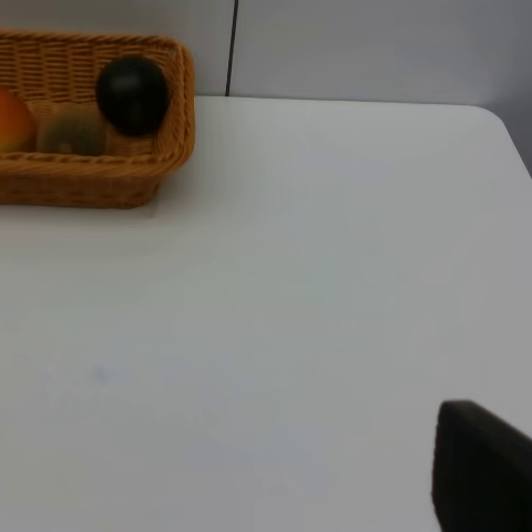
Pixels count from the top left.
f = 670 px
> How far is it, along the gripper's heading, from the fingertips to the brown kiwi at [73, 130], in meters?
0.385m
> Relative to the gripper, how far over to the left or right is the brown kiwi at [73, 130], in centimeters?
left 8.0cm
